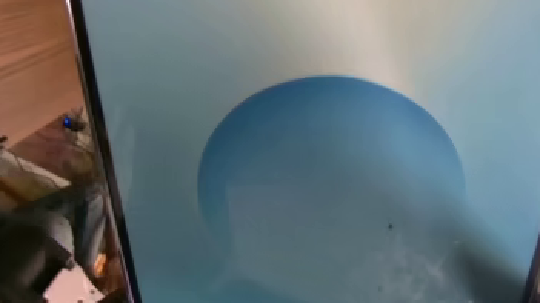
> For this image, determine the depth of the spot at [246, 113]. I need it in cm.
about 7.3 cm
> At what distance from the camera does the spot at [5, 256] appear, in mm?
about 505 mm
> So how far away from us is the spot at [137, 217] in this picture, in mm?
about 83 mm
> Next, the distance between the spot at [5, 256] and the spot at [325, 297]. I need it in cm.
about 49.8 cm
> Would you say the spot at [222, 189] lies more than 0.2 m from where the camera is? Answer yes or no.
no
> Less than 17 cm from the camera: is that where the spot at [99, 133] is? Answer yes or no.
yes
